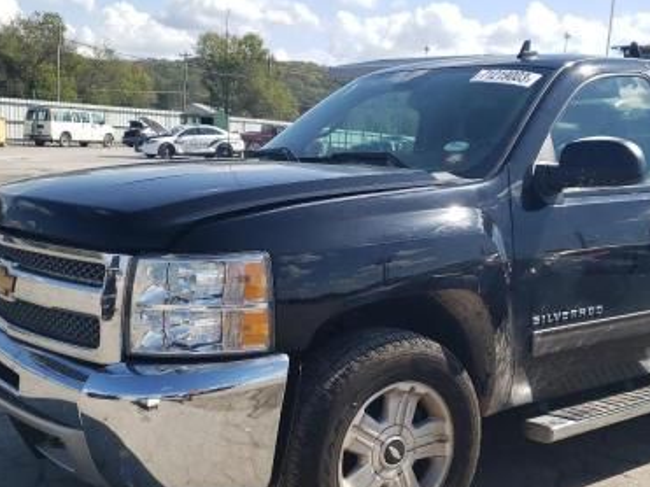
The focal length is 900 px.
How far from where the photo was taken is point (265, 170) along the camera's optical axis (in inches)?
144

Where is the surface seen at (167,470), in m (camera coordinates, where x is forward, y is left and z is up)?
(2.88, 0.50, -0.72)

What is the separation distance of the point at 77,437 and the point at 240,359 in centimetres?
58

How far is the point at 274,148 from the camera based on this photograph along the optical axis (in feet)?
15.0

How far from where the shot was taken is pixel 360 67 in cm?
769

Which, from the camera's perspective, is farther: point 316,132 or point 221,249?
point 316,132

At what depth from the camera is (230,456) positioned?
2.92 metres

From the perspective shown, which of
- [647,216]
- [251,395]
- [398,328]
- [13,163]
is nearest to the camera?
[251,395]

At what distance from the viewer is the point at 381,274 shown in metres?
3.18

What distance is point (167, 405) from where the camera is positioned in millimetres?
2807

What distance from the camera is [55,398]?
305cm

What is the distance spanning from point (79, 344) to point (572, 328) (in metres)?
2.03

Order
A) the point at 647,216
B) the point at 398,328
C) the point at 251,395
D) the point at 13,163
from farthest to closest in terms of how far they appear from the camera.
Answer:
the point at 13,163
the point at 647,216
the point at 398,328
the point at 251,395

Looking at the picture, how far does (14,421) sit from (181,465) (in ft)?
2.92

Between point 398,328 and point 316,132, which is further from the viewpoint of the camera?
point 316,132

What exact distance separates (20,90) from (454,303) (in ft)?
272

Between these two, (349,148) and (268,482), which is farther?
(349,148)

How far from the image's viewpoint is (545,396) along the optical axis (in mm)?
3867

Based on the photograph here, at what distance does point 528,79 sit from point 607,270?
3.04ft

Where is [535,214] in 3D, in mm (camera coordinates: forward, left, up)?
(3670, -867, 121)

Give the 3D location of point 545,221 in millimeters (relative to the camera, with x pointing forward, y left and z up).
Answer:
(3691, -917, 93)

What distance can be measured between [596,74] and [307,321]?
6.70 feet

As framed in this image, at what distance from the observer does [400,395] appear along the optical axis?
3.29 m
